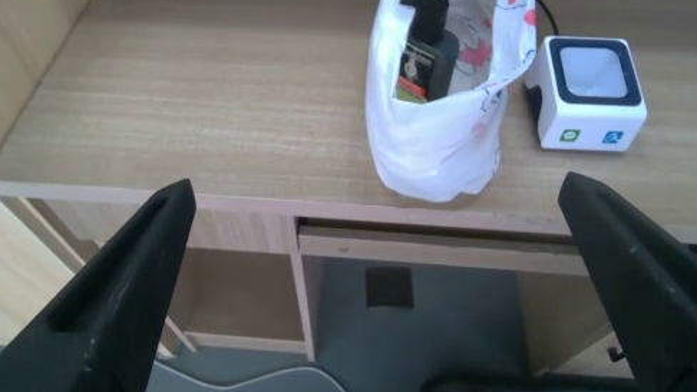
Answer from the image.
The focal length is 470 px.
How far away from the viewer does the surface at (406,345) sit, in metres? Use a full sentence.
From the viewpoint of this photo, the surface at (406,345) is 1.038 m away.

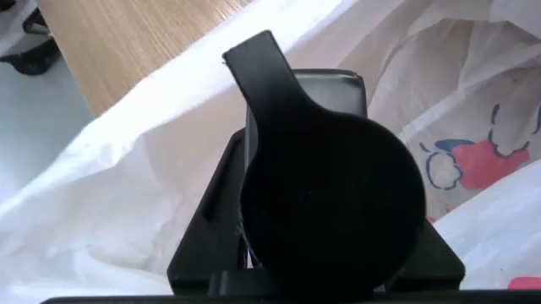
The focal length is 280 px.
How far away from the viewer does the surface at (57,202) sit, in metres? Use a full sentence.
From the viewpoint of this photo, the surface at (57,202) is 0.139 m away.

